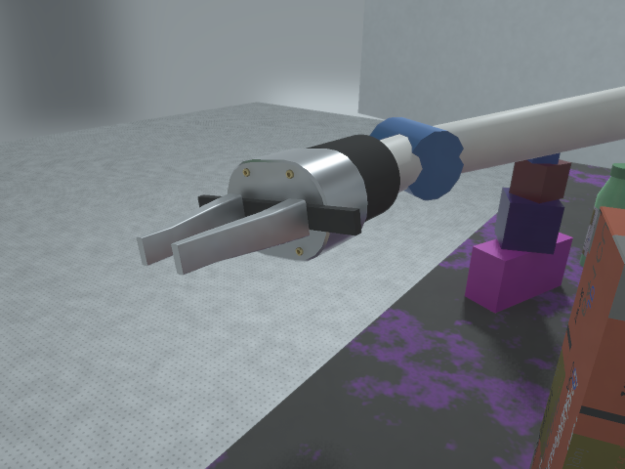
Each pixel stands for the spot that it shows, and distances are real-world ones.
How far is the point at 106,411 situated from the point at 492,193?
2.590 meters

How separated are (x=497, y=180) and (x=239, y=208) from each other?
11.259 feet

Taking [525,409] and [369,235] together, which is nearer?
[525,409]

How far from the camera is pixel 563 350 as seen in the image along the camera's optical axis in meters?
0.291

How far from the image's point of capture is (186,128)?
4.764 metres

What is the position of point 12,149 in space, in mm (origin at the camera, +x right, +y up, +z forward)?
(-2321, 653, 3855)

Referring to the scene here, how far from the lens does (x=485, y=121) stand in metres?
0.395

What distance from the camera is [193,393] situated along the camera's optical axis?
1.416 m

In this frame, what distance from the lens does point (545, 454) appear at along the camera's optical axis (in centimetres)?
29.1

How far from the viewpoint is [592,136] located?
398mm

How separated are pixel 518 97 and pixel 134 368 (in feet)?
12.316

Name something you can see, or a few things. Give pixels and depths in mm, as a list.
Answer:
- block (514, 274): 542 mm

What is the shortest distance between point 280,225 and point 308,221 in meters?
0.019

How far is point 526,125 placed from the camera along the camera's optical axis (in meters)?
0.391

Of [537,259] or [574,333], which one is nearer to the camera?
[574,333]

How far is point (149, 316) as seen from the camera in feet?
5.818

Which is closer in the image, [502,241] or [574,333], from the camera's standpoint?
[574,333]

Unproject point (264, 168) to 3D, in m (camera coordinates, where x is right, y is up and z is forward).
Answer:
(-0.027, 0.037, 0.282)
